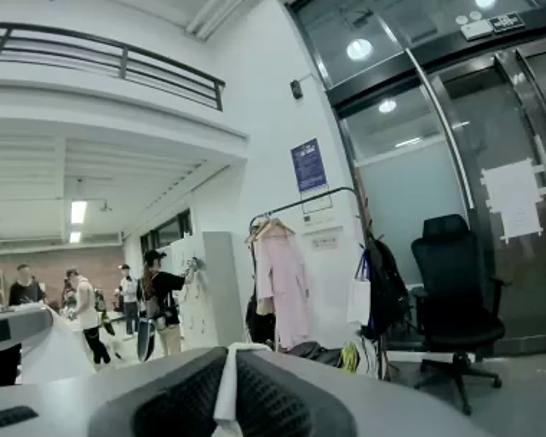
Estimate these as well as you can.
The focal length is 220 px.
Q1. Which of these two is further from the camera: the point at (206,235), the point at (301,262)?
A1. the point at (206,235)

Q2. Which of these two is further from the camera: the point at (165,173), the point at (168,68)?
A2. the point at (165,173)

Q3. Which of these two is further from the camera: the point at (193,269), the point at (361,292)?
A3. the point at (193,269)

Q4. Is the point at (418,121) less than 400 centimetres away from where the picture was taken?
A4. yes

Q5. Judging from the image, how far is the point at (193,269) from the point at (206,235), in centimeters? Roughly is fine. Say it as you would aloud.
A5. forty-five centimetres

